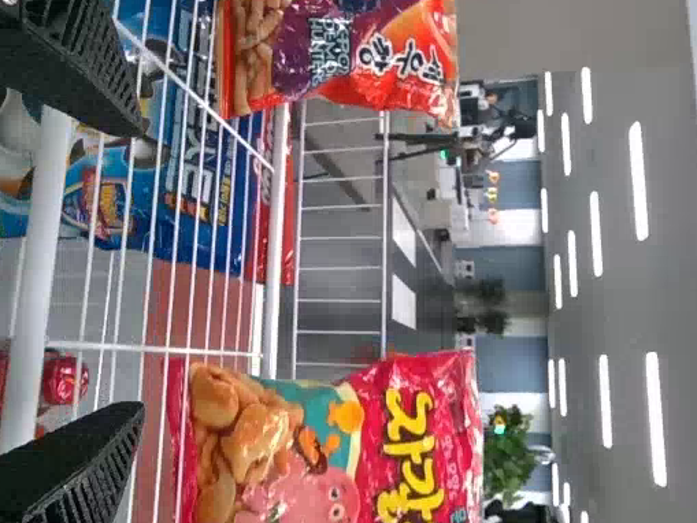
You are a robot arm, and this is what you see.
**Need the farther of the spot at pixel (515, 433) and the pink-red bag located at (338, 477) from the camera.**
The spot at pixel (515, 433).

**At what distance from the camera does the spot at pixel (414, 62) appear? No need to be exact.**
Approximately 0.4m.

**Please tell me the depth of the spot at pixel (507, 481) as seen from the camera. No need to be exact.**
Approximately 6.8m.

**Looking at this photo, what's the depth of the spot at pixel (500, 214)? No need to be exact.**
Approximately 7.7m.

**Give me the depth of the spot at pixel (389, 91). No need to be exact.**
Approximately 0.4m.

**Work out how far the pink-red bag located at (338, 477) is from the spot at pixel (507, 481). No need to be exact.**
Approximately 7.2m.

